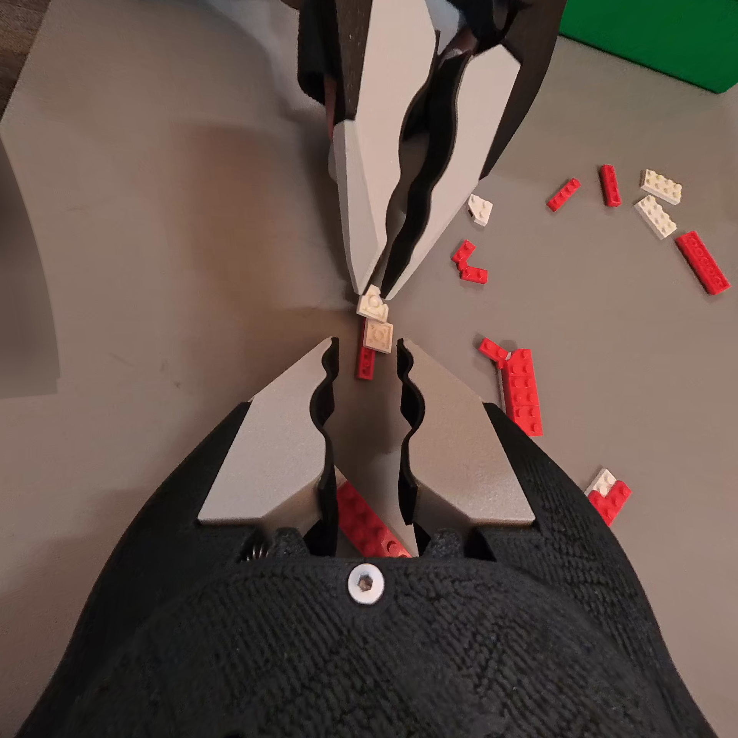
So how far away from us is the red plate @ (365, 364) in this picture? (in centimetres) That's 16.0 cm.
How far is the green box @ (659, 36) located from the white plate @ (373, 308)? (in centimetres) It's about 33.4 cm.
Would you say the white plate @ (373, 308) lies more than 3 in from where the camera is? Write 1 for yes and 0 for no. 1
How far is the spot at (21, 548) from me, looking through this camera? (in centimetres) The depth is 12.2 cm.
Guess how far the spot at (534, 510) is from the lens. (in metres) Looks like 0.065 m.
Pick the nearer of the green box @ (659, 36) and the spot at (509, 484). Closer: the spot at (509, 484)
